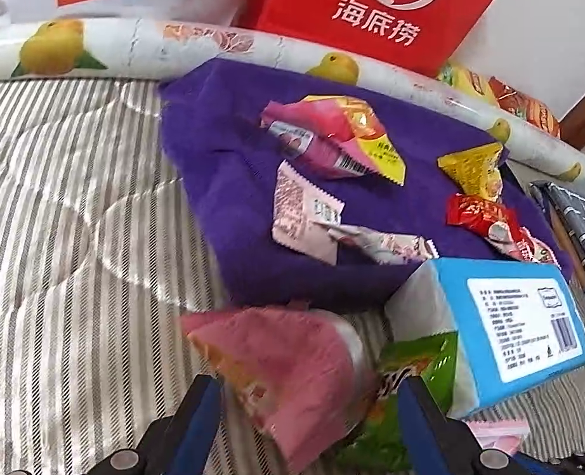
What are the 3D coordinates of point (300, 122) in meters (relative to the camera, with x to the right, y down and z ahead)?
(0.005, -0.073, 0.240)

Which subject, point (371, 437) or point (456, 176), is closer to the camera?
point (371, 437)

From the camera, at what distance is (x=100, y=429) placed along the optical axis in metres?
0.15

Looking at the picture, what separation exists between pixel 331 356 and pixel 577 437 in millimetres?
285

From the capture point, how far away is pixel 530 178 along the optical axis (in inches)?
20.02

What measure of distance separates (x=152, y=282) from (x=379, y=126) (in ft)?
0.58

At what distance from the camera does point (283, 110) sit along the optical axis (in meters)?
0.23

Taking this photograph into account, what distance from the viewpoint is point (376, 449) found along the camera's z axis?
163mm

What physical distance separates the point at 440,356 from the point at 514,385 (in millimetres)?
63

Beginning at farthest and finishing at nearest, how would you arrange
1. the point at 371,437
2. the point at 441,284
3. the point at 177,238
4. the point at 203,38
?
the point at 203,38, the point at 177,238, the point at 441,284, the point at 371,437

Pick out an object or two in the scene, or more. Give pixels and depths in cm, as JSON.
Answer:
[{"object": "pink triangular snack bag", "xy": [283, 370], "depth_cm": 15.8}, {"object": "fruit-print roll", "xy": [125, 47], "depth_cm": 26.4}, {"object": "green snack packet", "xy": [380, 430], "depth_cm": 16.5}, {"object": "purple cloth", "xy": [227, 198], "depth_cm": 21.3}]

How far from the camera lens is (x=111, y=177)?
236 millimetres

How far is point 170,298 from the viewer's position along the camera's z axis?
7.99 inches

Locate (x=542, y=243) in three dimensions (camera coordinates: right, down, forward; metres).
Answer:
(0.248, -0.001, 0.332)

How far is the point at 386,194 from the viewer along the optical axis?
0.31 metres

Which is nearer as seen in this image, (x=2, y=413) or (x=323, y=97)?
(x=2, y=413)

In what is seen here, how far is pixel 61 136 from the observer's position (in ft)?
0.79

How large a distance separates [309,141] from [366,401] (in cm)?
16.1
